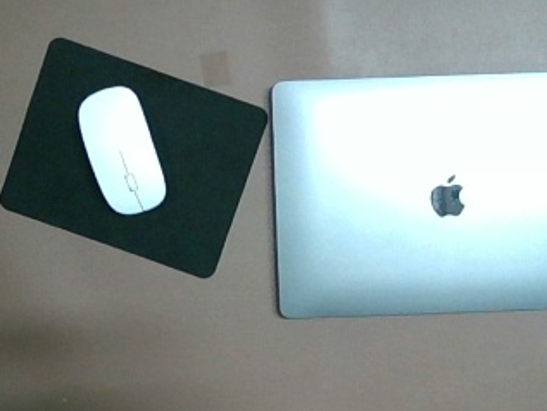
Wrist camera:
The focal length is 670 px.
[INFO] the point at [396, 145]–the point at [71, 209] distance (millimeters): 298
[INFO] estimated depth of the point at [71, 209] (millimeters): 607
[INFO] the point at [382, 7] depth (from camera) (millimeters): 604
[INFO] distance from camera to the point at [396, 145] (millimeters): 600
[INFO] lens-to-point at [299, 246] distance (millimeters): 602
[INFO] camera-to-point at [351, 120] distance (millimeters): 599
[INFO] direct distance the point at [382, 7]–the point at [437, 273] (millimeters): 241
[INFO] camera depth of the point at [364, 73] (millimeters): 605
